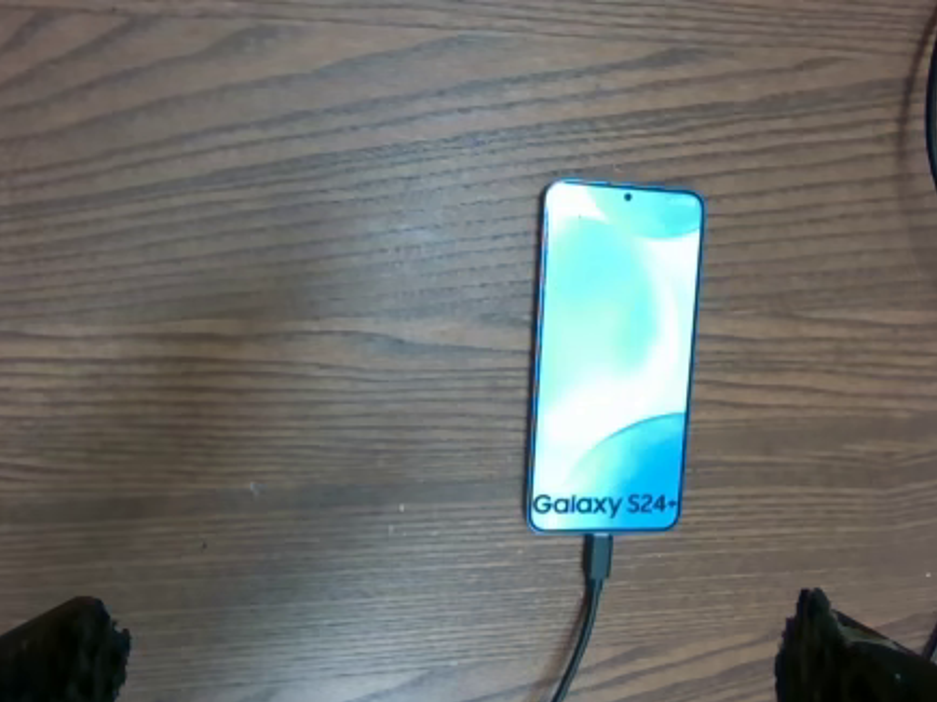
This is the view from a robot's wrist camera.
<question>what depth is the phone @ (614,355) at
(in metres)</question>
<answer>0.318 m</answer>
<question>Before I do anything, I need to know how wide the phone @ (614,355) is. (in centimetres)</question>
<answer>7.4 cm</answer>
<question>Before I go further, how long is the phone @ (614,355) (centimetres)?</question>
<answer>15.7 cm</answer>
